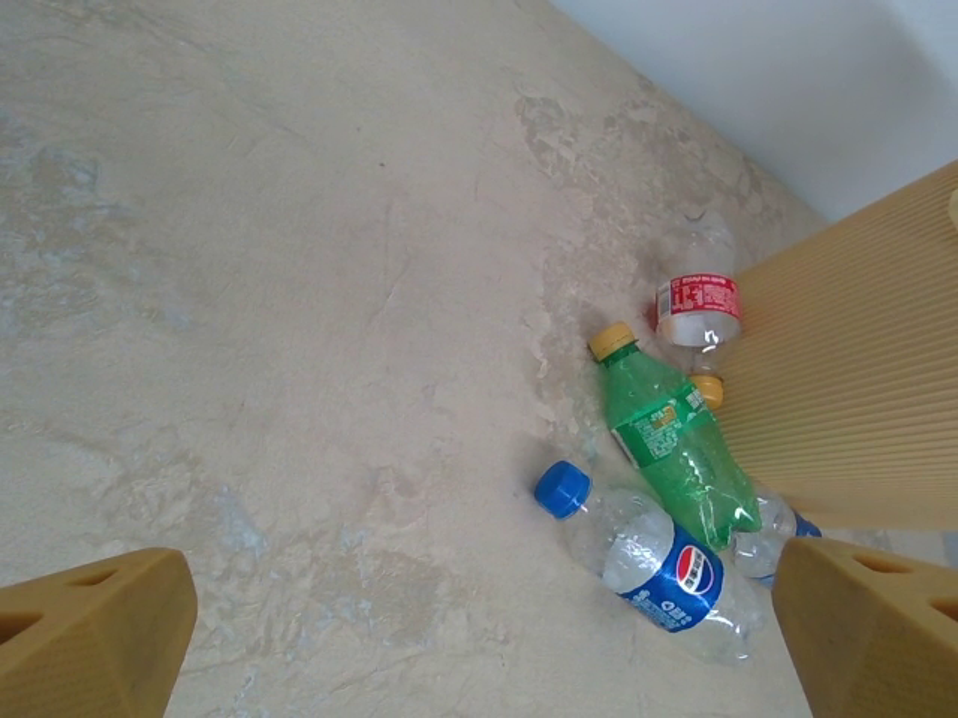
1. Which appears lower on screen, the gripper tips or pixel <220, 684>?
Pixel <220, 684>.
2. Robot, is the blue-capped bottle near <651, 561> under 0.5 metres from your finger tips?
Yes.
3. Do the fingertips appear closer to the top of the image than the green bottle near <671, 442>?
No.
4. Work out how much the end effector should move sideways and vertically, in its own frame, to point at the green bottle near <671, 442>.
0.124 metres right and 0.142 metres down.
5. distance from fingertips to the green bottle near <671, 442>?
Approx. 0.307 metres.
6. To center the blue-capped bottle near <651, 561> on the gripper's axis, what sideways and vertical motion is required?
0.098 metres right and 0.176 metres down.
